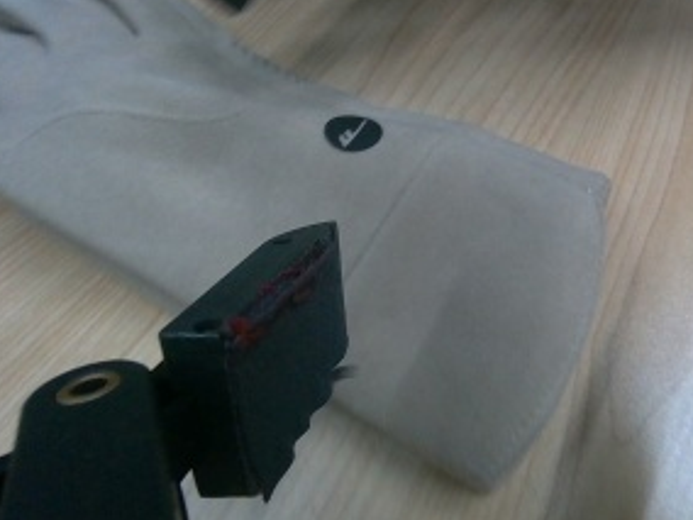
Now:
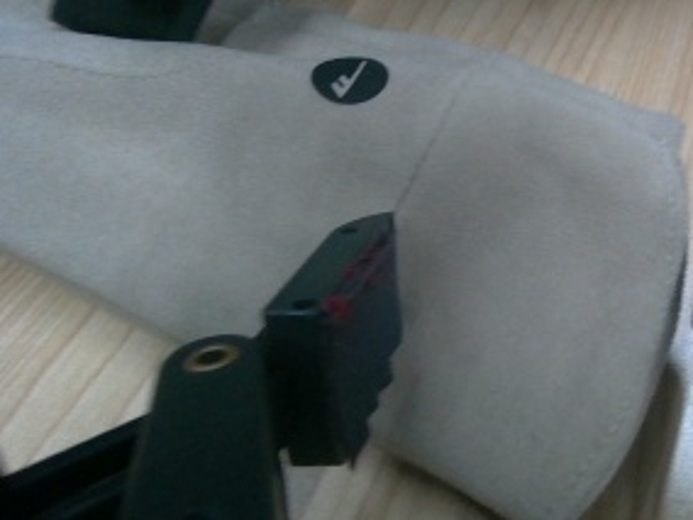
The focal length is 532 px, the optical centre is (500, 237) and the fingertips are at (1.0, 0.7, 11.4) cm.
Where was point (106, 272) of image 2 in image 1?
[171, 273]
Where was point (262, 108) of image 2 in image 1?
[285, 151]
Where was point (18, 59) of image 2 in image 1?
[107, 114]
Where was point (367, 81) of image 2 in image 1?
[366, 136]
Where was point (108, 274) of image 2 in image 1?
[172, 275]
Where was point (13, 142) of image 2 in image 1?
[106, 175]
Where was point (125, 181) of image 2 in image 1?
[183, 204]
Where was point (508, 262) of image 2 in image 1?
[463, 273]
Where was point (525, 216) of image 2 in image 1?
[479, 237]
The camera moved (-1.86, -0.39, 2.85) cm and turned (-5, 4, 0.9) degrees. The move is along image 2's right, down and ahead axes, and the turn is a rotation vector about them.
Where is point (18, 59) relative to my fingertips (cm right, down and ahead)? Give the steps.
Match in image 1: (107, 114)
Lens distortion: too large to triangulate
Estimated depth: about 9.7 cm
Right of the camera = (x - centre x) * depth / focal length = (18 - 500) * 9.7 / 532 = -8.8 cm
Down from the camera = (y - centre y) * depth / focal length = (59 - 237) * 9.7 / 532 = -3.2 cm
From the fingertips = (right, down, depth) - fingertips = (-8.8, -3.2, 9.7) - (1.0, 0.7, 11.4) = (-9.8, -3.9, -1.7) cm
Between the fingers? no
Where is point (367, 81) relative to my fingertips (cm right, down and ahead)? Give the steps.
Match in image 1: (366, 136)
Lens distortion: small
With the camera's turn undone = (366, 136) rotated by (5, -4, -0.9) degrees = (320, 87)
Parallax in x = 320 - 367 = -47 px
Pixels from centre = 320 - 500 = -180 px
Depth = (focal length * move right - pixels from centre * move ahead) / parallax = (532 * (-1.86) - (-180) * 2.85) / (-47) = (-989.52 - (-513)) / (-47) = -476.52 / (-47) = 10.1 cm
Right of the camera = (x - centre x) * depth / focal length = (367 - 500) * 10.1 / 532 = -2.5 cm
Down from the camera = (y - centre y) * depth / focal length = (81 - 237) * 10.1 / 532 = -3.0 cm
From the fingertips = (right, down, depth) - fingertips = (-2.5, -3.0, 10.1) - (1.0, 0.7, 11.4) = (-3.5, -3.7, -1.3) cm
Between the fingers? no
